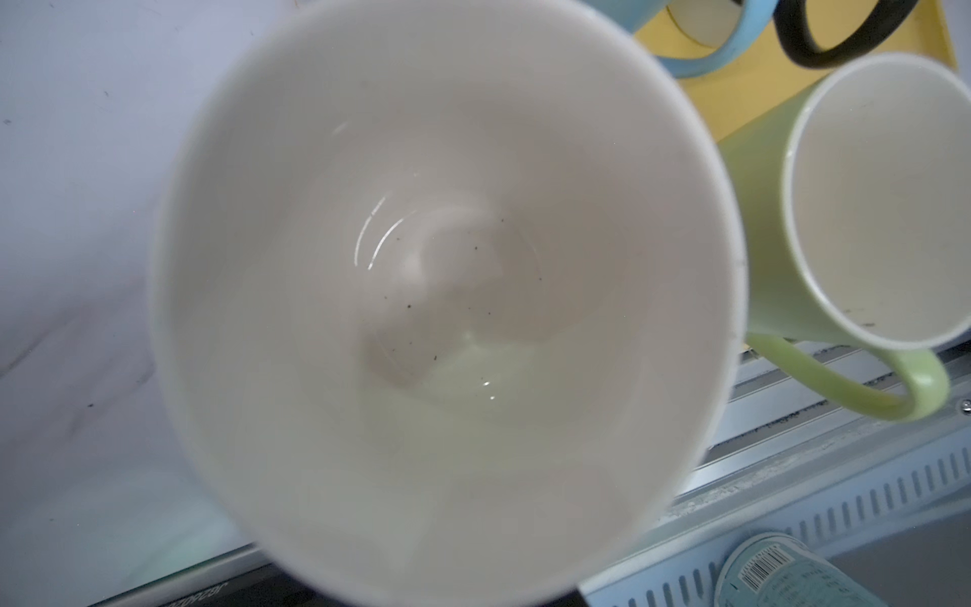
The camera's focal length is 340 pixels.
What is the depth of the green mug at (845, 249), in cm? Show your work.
True size ≈ 12.3 cm
Endpoints: (845, 66), (845, 406)
Size in the image = 406 - 66 = 340 px
Distance from the camera = focal length * true size / size in the image = 340 * 12.3 / 340 = 12.3 cm
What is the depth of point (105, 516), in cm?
16.6
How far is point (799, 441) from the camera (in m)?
0.219
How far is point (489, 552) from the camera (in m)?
0.065
